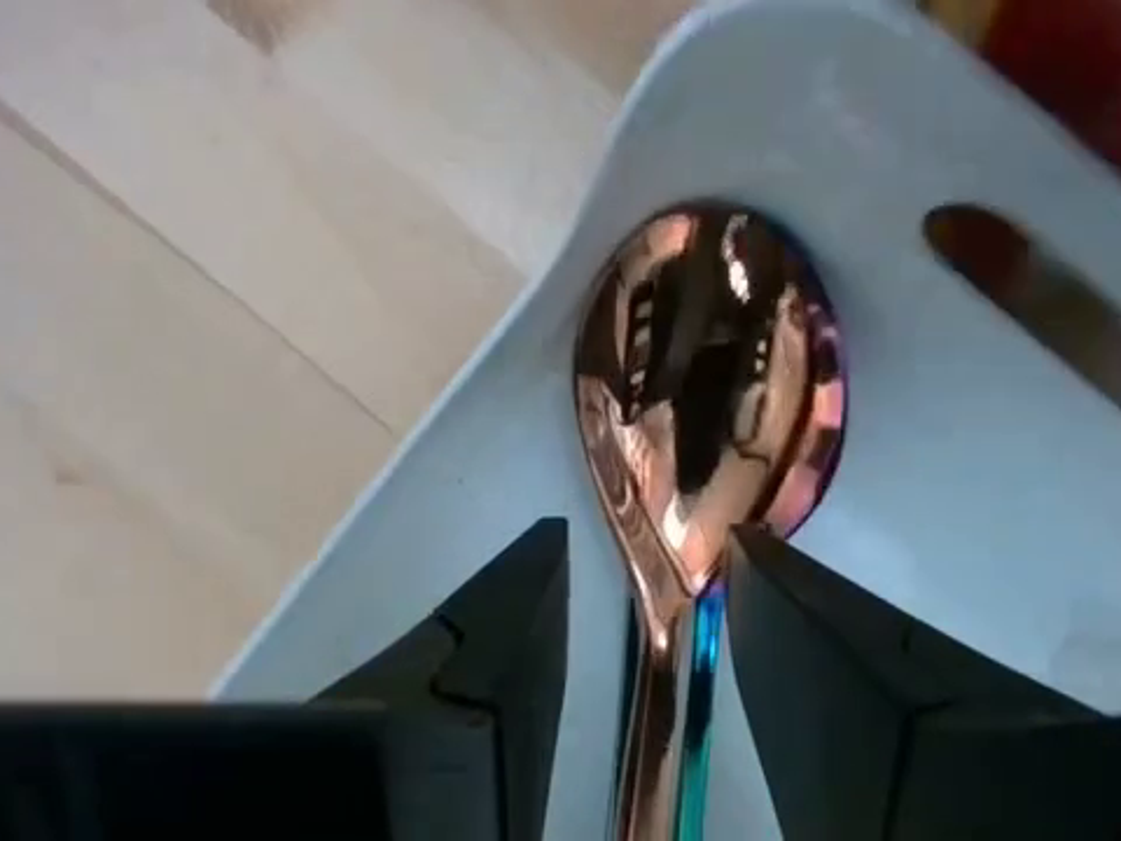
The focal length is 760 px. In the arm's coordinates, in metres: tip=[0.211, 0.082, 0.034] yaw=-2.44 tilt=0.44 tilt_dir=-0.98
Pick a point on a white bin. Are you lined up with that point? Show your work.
White bin: at (930, 526)
Going straight down, the gripper lands at: (628, 537)
Error right in the image ≈ 0.064 m
Error up in the image ≈ 0.001 m
Image right, in the arm's axes = (cos(yaw), sin(yaw)) = (cos(-2.44), sin(-2.44)) = (-0.764, -0.645)
Image up, in the arm's axes = (-sin(yaw), cos(yaw)) = (0.645, -0.764)
Move = error right × image right + error up × image up = 0.064 × (-0.764, -0.645) + 0.001 × (0.645, -0.764) = (-0.048, -0.042) m
New position = tip + move = (0.211, 0.082) + (-0.048, -0.042) = (0.163, 0.040) m
Length of the move = √((-0.048)² + (-0.042)²) = 0.064 m
Lined up (within 0.02 m)? 0.064 ≥ 0.02, so no
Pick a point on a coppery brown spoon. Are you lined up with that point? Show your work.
Coppery brown spoon: at (708, 409)
Going straight down, the gripper lands at: (628, 537)
Error right in the image ≈ 0.014 m
Error up in the image ≈ 0.023 m
Image right, in the arm's axes = (cos(yaw), sin(yaw)) = (cos(-2.44), sin(-2.44)) = (-0.764, -0.645)
Image up, in the arm's axes = (-sin(yaw), cos(yaw)) = (0.645, -0.764)
Move = error right × image right + error up × image up = 0.014 × (-0.764, -0.645) + 0.023 × (0.645, -0.764) = (0.004, -0.027) m
New position = tip + move = (0.211, 0.082) + (0.004, -0.027) = (0.215, 0.055) m
Length of the move = √(0.004² + (-0.027)²) = 0.027 m
Lined up (within 0.02 m)? 0.027 ≥ 0.02, so no
